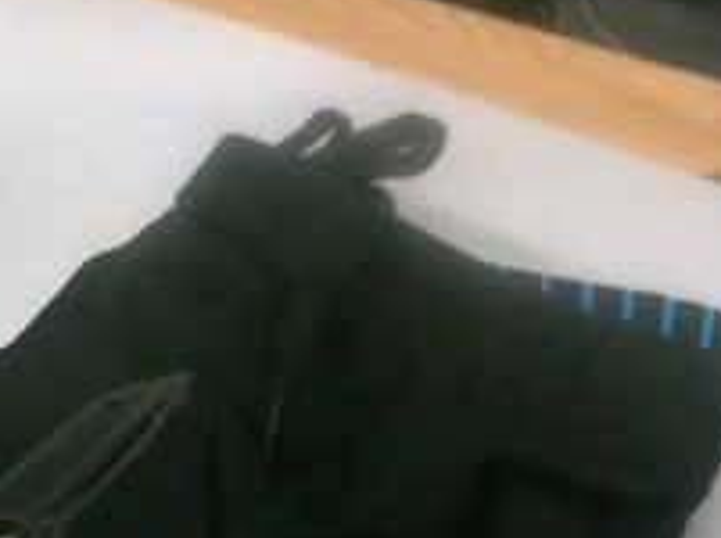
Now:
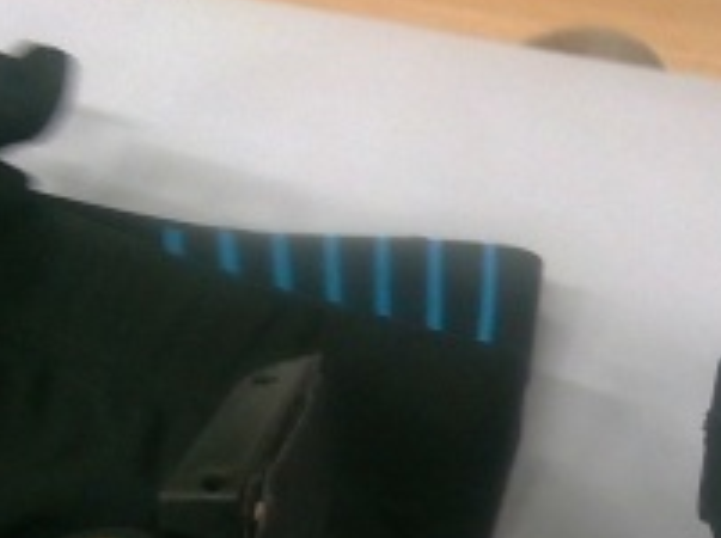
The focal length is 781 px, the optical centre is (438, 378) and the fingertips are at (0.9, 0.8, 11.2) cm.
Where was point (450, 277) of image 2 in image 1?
[677, 325]
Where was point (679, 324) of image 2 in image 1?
out of view
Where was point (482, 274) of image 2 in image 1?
[702, 326]
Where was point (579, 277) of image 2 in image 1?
out of view
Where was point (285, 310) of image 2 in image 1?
[586, 317]
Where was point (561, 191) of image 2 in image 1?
out of view
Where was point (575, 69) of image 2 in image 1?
out of view
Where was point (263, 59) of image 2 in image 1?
[502, 150]
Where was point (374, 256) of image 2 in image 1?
[622, 302]
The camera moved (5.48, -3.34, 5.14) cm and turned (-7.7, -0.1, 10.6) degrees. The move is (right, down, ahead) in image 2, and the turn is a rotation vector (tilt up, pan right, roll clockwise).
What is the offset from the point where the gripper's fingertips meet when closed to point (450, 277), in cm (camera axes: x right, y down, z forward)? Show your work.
Same point in image 1: (677, 325)
Lens distortion: small
With the camera's turn undone = (677, 325) rotated by (7.7, 0.1, -10.6) degrees = (660, 174)
Disparity in x = 660 - 450 = 210 px
Pixels from centre = 660 - 438 = 222 px
Depth = (focal length * move right - pixels from centre * move ahead) / disparity = (781 * 5.48 - 222 * 5.14) / 210 = (4279.88 - 1141.08) / 210 = 3138.8 / 210 = 14.9 cm
Right of the camera = (x - centre x) * depth / focal length = (450 - 438) * 14.9 / 781 = 0.2 cm
Down from the camera = (y - centre y) * depth / focal length = (277 - 378) * 14.9 / 781 = -1.9 cm
From the fingertips = (right, down, depth) - fingertips = (0.2, -1.9, 14.9) - (0.9, 0.8, 11.2) = (-0.7, -2.7, 3.7) cm
Between the fingers? no
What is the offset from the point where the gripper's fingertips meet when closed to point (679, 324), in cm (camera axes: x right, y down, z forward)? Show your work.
Same point in image 1: out of view, so can't triangulate
Depth by eye ~ 16.0 cm
Right of the camera = (x - centre x) * depth / focal length = (679 - 438) * 16.0 / 781 = 4.9 cm
Down from the camera = (y - centre y) * depth / focal length = (324 - 378) * 16.0 / 781 = -1.1 cm
From the fingertips = (right, down, depth) - fingertips = (4.9, -1.1, 16.0) - (0.9, 0.8, 11.2) = (4.0, -1.9, 4.8) cm
Between the fingers? no
